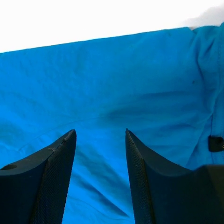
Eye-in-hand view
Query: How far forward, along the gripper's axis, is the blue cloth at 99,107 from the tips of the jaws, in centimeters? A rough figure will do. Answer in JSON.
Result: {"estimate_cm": 4}
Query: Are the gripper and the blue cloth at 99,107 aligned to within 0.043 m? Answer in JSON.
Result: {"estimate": true}
